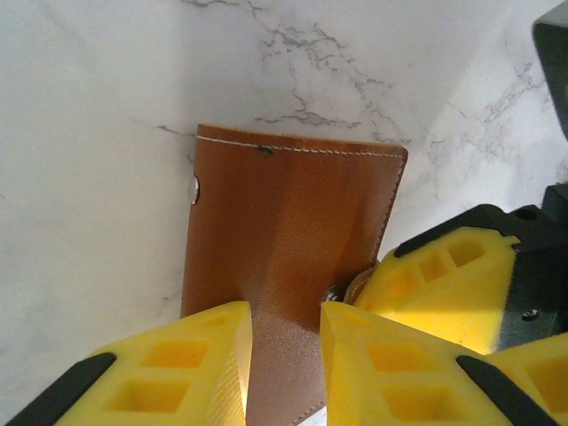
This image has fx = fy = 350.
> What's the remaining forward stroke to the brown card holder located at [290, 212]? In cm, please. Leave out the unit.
1.4
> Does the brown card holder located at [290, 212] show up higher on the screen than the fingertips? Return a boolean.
true
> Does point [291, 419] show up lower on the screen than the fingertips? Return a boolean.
true
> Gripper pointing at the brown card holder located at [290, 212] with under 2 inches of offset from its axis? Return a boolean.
true
